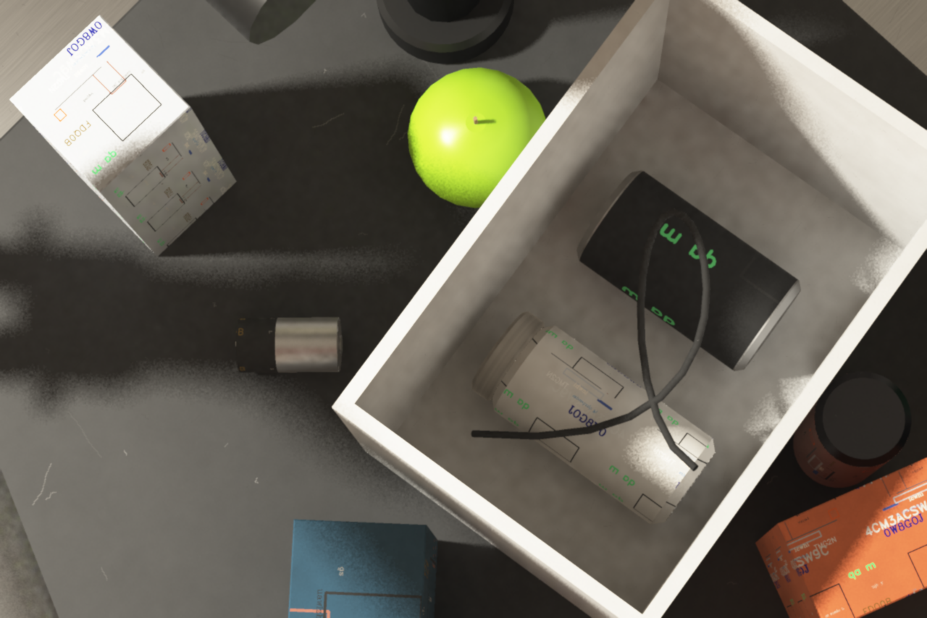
Question: Please tell me the depth of the battery at pixel x=289, y=344 as seen from the camera.
Answer: 1.46 meters from the camera.

Question: Compute the norm of the vector from the battery at pixel x=289, y=344 to the can at pixel x=677, y=273.
Answer: It's about 0.24 meters.

Question: If I drew a straight line from the surface at x=611, y=297 to the surface at x=129, y=391, how long would it be?
Answer: About 0.30 meters, straight-line.

